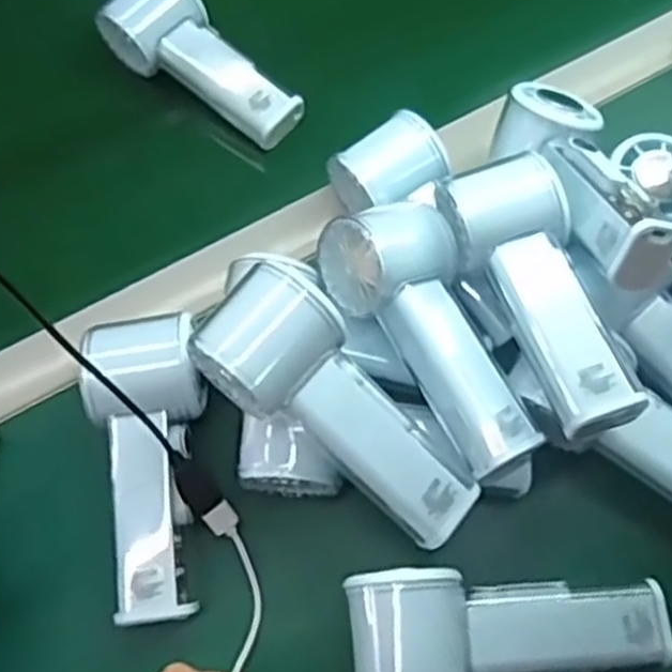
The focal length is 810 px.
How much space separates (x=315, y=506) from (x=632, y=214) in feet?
0.754

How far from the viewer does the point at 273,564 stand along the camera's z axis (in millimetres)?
460

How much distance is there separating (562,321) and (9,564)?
321 mm

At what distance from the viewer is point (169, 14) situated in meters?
0.530

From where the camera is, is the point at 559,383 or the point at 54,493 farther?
the point at 54,493

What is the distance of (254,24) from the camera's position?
2.748 ft

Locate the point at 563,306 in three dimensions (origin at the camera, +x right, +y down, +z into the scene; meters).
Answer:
(0.114, -0.015, 0.406)

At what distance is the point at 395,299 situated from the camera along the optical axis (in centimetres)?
42.0

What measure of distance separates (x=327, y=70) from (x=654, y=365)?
0.536 m

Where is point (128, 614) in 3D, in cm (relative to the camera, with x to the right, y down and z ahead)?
(-10.0, 13.4, 40.9)

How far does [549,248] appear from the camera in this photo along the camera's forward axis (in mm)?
418

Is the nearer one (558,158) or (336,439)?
(336,439)

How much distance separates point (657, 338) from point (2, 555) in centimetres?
37.6

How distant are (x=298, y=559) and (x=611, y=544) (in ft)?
0.550

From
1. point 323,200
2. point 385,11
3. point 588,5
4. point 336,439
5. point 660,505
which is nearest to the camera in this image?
point 336,439

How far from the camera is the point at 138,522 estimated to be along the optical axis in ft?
1.380

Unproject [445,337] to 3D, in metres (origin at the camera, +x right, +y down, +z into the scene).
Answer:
(0.057, 0.000, 0.419)

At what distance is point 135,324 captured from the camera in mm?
436

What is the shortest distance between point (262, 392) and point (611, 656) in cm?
20.8

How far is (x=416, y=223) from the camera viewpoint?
44.0cm

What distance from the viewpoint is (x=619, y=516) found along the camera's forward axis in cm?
44.0

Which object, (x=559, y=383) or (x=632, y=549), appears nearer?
(x=559, y=383)

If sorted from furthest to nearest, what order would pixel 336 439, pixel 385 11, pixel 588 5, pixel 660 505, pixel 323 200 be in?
pixel 385 11, pixel 588 5, pixel 323 200, pixel 660 505, pixel 336 439
